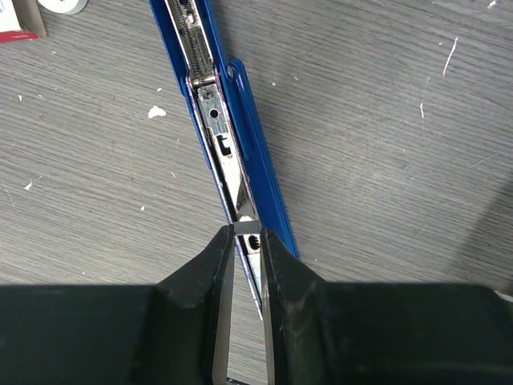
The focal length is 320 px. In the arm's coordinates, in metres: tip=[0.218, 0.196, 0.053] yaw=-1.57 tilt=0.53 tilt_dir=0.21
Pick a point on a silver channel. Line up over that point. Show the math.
Silver channel: at (212, 116)
Where the gripper would land: (249, 227)
Error right in the image ≈ -0.018 m
Error up in the image ≈ 0.053 m
Image right, in the arm's axes = (cos(yaw), sin(yaw)) = (cos(-1.57), sin(-1.57)) = (0.001, -1.000)
Image up, in the arm's axes = (-sin(yaw), cos(yaw)) = (1.000, 0.001)
Move = error right × image right + error up × image up = -0.018 × (0.001, -1.000) + 0.053 × (1.000, 0.001) = (0.053, 0.018) m
Target = tip + move = (0.218, 0.196) + (0.053, 0.018) = (0.271, 0.214) m
Distance to move = √(0.053² + 0.018²) = 0.056 m
Lined up before the move (within 0.02 m)? 0.056 ≥ 0.02, so no
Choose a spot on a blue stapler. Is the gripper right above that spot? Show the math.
Blue stapler: at (212, 82)
Where the gripper would land: (249, 227)
Error right in the image ≈ -0.018 m
Error up in the image ≈ 0.068 m
Image right, in the arm's axes = (cos(yaw), sin(yaw)) = (cos(-1.57), sin(-1.57)) = (0.001, -1.000)
Image up, in the arm's axes = (-sin(yaw), cos(yaw)) = (1.000, 0.001)
Move = error right × image right + error up × image up = -0.018 × (0.001, -1.000) + 0.068 × (1.000, 0.001) = (0.068, 0.018) m
Target = tip + move = (0.218, 0.196) + (0.068, 0.018) = (0.286, 0.214) m
Distance to move = √(0.068² + 0.018²) = 0.070 m
Lined up (within 0.02 m)? 0.070 ≥ 0.02, so no
